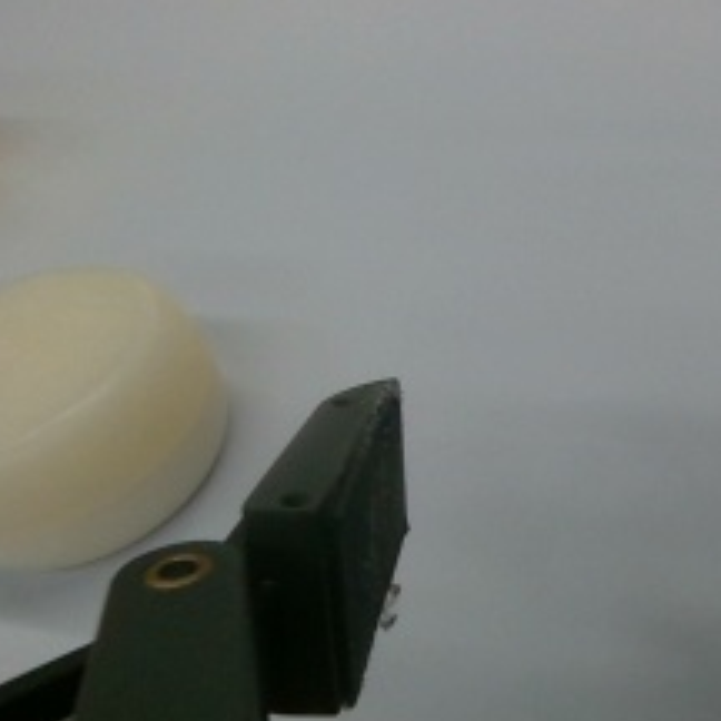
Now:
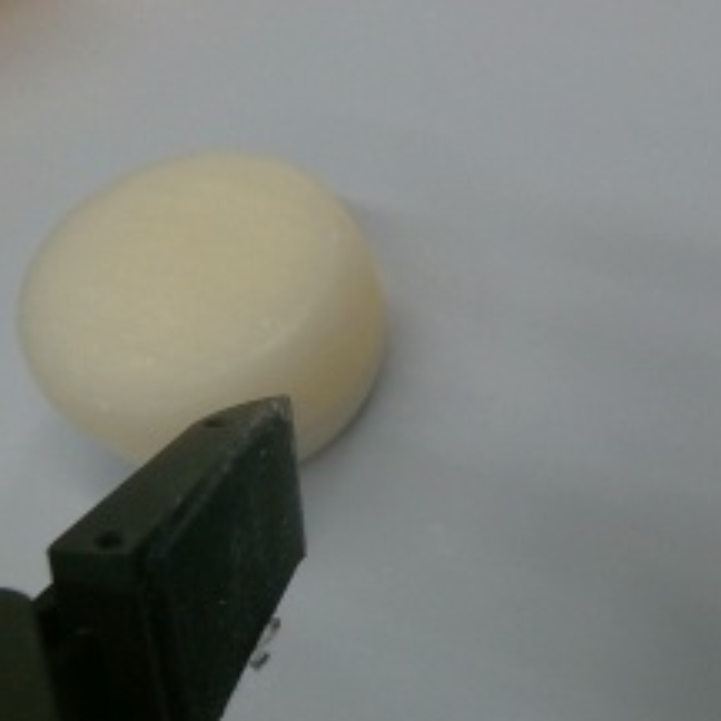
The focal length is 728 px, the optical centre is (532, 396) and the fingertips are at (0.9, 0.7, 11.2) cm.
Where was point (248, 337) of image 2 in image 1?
[59, 402]
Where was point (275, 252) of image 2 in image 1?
[93, 332]
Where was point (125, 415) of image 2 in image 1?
out of view
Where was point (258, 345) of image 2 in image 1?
[67, 408]
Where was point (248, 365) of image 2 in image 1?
[56, 427]
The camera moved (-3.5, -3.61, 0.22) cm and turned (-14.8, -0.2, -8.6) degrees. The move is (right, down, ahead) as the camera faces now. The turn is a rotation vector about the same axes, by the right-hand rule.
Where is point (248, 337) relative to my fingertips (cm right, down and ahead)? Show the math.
Match in image 1: (59, 402)
Lens distortion: small
With the camera's turn undone = (59, 402) rotated by (14.8, 0.2, 8.6) degrees = (60, 136)
Parallax in y = 136 - 337 = -201 px
Pixels from centre = 136 - 396 = -260 px
Depth = (focal length * move down - pixels from centre * move ahead) / parallax = (728 * (-3.61) - (-260) * 0.22) / (-201) = (-2628.08 - (-57.2)) / (-201) = -2570.88 / (-201) = 12.8 cm
Right of the camera = (x - centre x) * depth / focal length = (248 - 532) * 12.8 / 728 = -5.0 cm
Down from the camera = (y - centre y) * depth / focal length = (337 - 396) * 12.8 / 728 = -1.0 cm
Offset = (right, down, depth) - fingertips = (-5.0, -1.0, 12.8) - (0.9, 0.7, 11.2) = (-5.9, -1.7, 1.6) cm
If I closed now, would that point be between the fingertips? no
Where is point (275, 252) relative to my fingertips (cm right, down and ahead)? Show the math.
Match in image 1: (93, 332)
Lens distortion: small
With the camera's turn undone = (93, 332) rotated by (14.8, 0.2, 8.6) degrees = (95, 63)
Parallax in y = 63 - 252 = -189 px
Pixels from centre = 63 - 396 = -333 px
Depth = (focal length * move down - pixels from centre * move ahead) / parallax = (728 * (-3.61) - (-333) * 0.22) / (-189) = (-2628.08 - (-73.26)) / (-189) = -2554.82 / (-189) = 13.5 cm
Right of the camera = (x - centre x) * depth / focal length = (275 - 532) * 13.5 / 728 = -4.8 cm
Down from the camera = (y - centre y) * depth / focal length = (252 - 396) * 13.5 / 728 = -2.7 cm
Offset = (right, down, depth) - fingertips = (-4.8, -2.7, 13.5) - (0.9, 0.7, 11.2) = (-5.7, -3.4, 2.3) cm
If I closed now, would that point be between the fingertips? no
